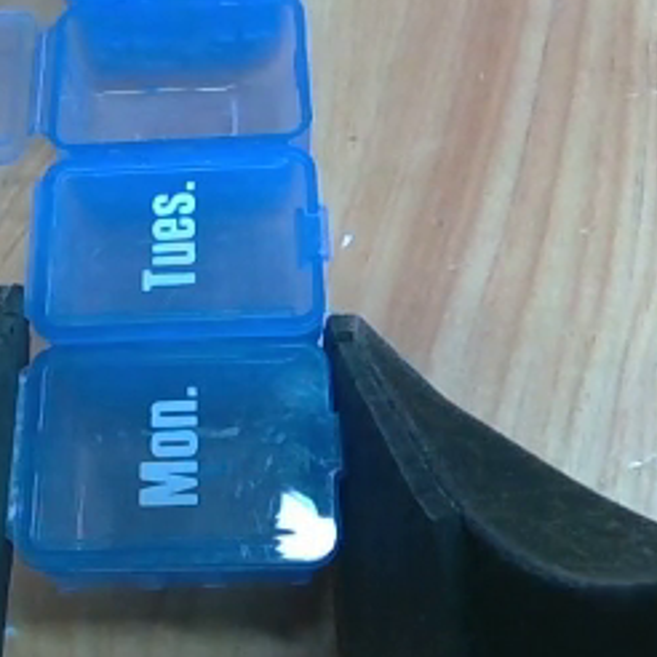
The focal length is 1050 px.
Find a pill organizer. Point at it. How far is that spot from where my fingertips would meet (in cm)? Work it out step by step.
Where the fingertips would meet: at (195, 326), depth ≈ 14.9 cm
Pill organizer: at (180, 460), depth ≈ 12.4 cm
Forward = object depth - fingertip depth = 12.4 - 14.9 = -2.5 cm
Right of the fingertips ≈ -0.2 cm
Down from the fingertips ≈ 1.3 cm
Total distance = sqrt(forward^2 + right^2 + down^2) = sqrt((-2.5)^2 + (-0.2)^2 + 1.3^2) = 2.8 cm
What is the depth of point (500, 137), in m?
0.17
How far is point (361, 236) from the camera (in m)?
0.16
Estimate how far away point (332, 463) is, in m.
0.12
